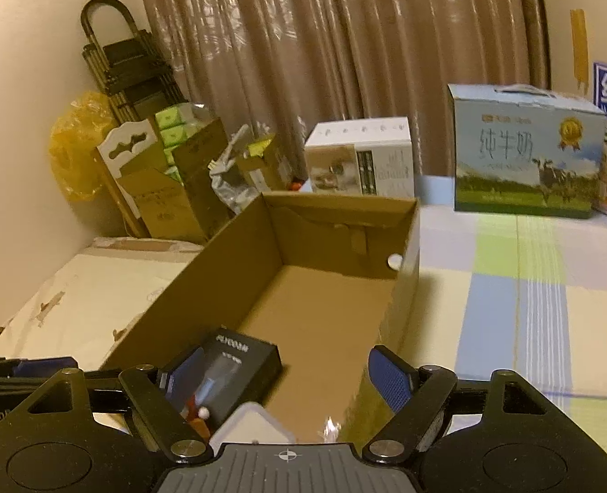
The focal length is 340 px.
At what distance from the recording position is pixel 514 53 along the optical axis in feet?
3.13

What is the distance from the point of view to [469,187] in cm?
50.5

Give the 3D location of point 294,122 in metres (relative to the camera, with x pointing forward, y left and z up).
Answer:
(1.591, 0.038, 0.614)

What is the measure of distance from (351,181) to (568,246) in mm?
385

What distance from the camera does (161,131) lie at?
130.1 cm

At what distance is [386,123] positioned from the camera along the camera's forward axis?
22.48 inches

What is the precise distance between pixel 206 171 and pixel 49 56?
1034mm

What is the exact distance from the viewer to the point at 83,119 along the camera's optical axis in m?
1.14

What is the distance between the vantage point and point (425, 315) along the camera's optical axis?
38.7 cm

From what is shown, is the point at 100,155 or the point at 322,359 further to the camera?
the point at 100,155

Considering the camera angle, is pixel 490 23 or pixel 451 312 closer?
pixel 451 312

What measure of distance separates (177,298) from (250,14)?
1.51 meters

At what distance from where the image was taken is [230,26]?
4.436 ft

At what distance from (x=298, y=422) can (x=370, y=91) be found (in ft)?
4.46

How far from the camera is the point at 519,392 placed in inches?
2.74

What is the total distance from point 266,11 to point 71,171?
3.647ft

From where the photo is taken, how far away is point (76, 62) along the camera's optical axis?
118.7cm

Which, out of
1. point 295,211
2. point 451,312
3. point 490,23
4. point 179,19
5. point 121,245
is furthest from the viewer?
point 179,19

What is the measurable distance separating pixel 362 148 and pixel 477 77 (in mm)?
1014

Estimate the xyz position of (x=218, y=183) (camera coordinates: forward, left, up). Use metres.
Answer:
(1.115, 0.289, 0.217)

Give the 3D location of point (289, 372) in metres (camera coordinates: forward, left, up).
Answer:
(0.360, 0.015, -0.141)

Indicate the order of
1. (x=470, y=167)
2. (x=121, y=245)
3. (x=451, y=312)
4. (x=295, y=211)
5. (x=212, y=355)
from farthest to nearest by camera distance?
(x=121, y=245) → (x=470, y=167) → (x=295, y=211) → (x=451, y=312) → (x=212, y=355)
